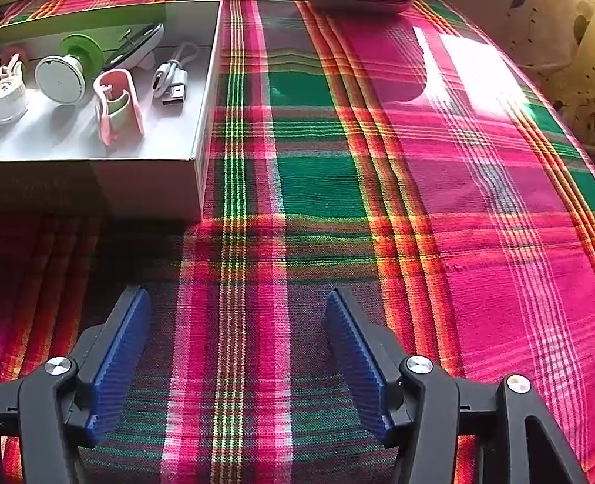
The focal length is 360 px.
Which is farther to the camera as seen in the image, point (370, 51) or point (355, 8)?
point (355, 8)

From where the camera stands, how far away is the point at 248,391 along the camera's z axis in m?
0.11

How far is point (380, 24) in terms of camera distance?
0.28m

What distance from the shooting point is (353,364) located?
0.10 meters

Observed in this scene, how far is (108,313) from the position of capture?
0.12m

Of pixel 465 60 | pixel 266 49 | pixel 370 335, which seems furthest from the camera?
pixel 465 60

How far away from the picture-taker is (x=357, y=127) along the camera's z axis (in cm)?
18.6

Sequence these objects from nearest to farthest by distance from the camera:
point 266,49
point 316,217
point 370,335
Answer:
point 370,335 → point 316,217 → point 266,49

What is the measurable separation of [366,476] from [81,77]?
0.22 m

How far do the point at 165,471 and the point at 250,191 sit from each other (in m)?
0.12

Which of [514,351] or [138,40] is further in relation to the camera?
[138,40]

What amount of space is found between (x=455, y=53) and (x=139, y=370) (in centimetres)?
33.1

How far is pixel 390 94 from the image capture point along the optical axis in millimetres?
213

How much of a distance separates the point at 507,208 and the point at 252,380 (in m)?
0.15

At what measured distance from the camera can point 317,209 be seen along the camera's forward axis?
6.04 inches

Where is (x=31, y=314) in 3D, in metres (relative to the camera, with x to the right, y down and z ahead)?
(-0.099, 0.031, 0.109)

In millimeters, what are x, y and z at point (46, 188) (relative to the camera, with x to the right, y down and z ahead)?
(-97, -19, 115)

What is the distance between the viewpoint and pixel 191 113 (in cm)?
17.4

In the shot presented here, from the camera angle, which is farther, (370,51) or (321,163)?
(370,51)

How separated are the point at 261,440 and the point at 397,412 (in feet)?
0.17

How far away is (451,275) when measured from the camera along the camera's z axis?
14.5cm

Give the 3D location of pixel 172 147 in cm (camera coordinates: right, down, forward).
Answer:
(-5.9, -4.4, 16.0)

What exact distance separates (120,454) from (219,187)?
0.11 meters
